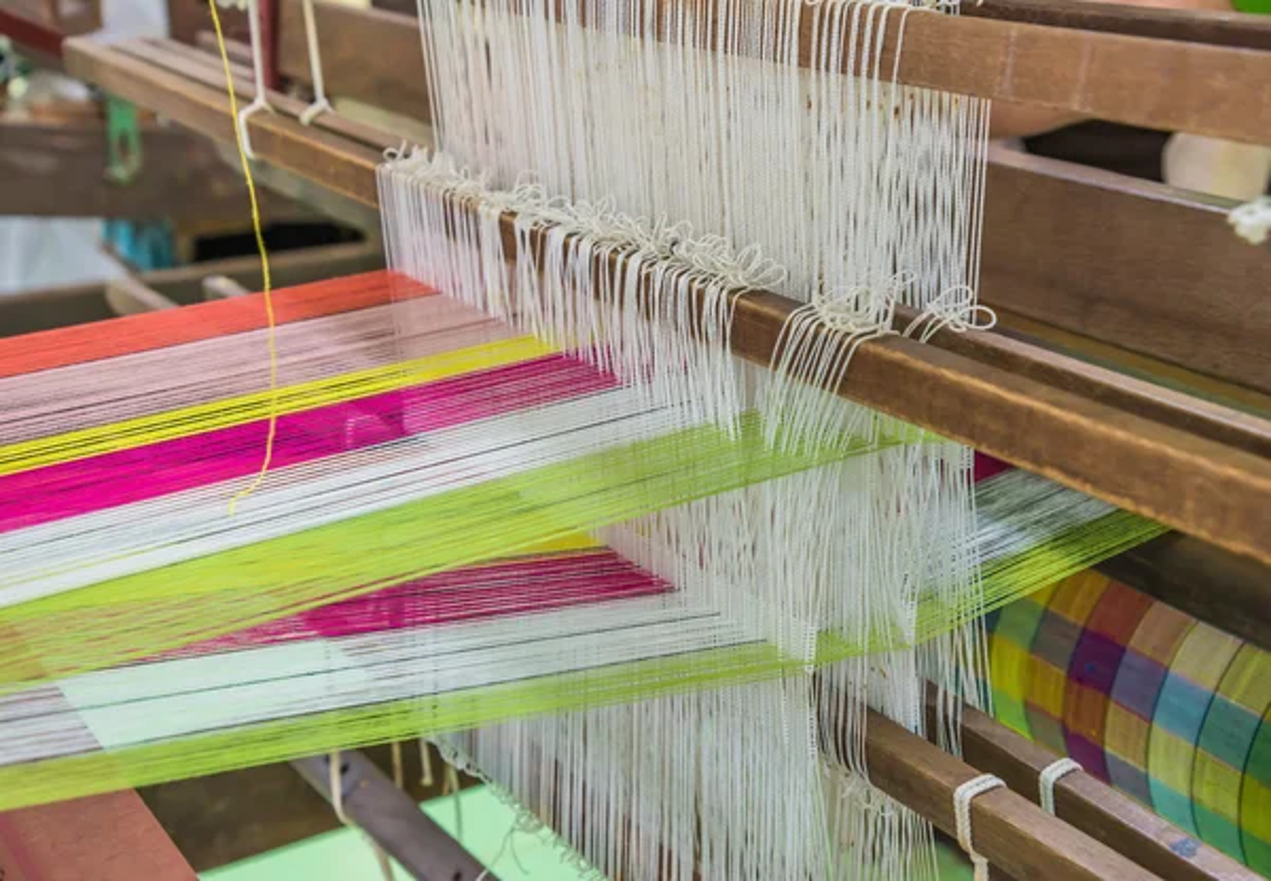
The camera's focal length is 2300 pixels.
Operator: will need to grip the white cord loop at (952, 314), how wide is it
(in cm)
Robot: 2.2cm
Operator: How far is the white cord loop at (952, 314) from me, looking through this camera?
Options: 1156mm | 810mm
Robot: 1156mm
